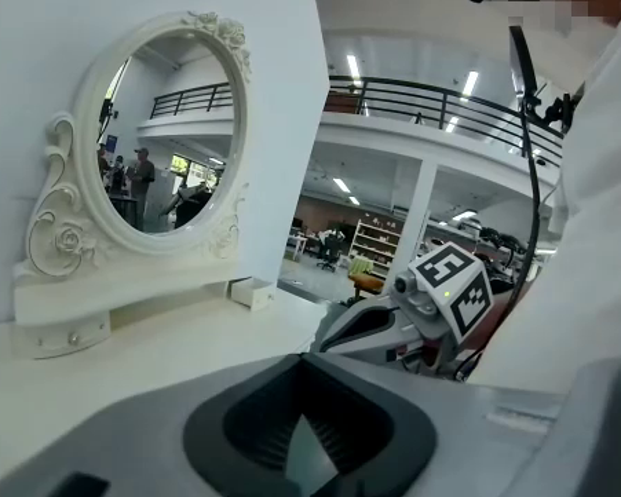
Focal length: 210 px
spatial distance the surface at (404, 214) to the surface at (420, 218): 2.49 m
depth at the surface at (420, 218): 2.80 m
the surface at (346, 349) camera distance: 0.21 m
distance from camera to the surface at (442, 86): 2.64 m
the surface at (387, 116) camera range: 3.13 m
the surface at (244, 320)/the surface at (333, 92) closer to camera: The surface at (244, 320)
